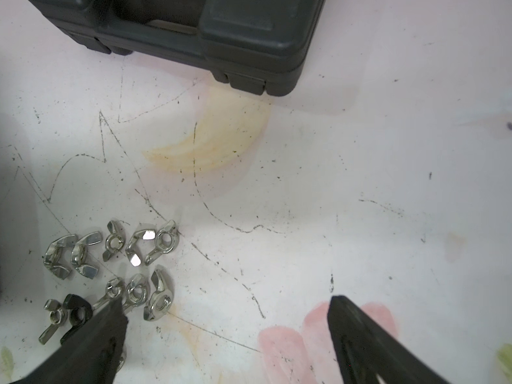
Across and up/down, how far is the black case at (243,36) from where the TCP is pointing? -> Right by 0.9 cm, then up by 10.4 cm
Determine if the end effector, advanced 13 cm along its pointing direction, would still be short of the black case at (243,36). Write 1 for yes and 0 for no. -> 0
